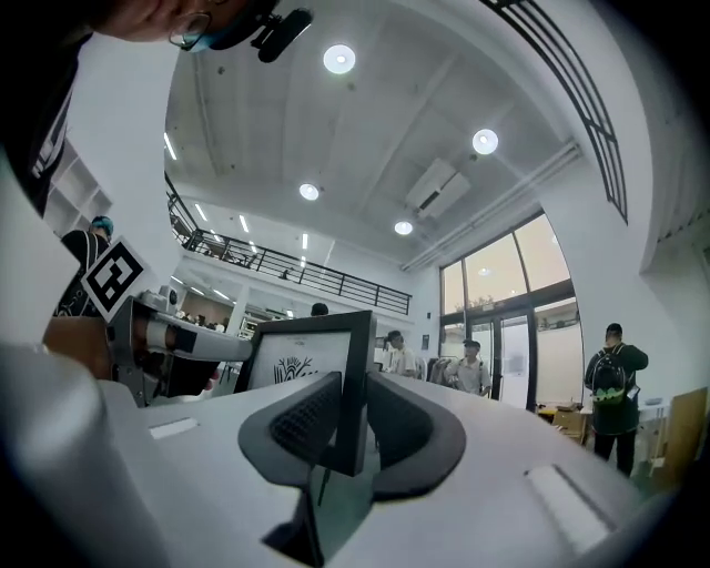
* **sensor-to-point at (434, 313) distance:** 4.96 m.
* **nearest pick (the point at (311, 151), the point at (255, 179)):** The point at (311, 151).
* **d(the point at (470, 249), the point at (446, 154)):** 2.68 m.
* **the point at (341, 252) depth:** 6.28 m.
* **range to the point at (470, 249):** 4.28 m.
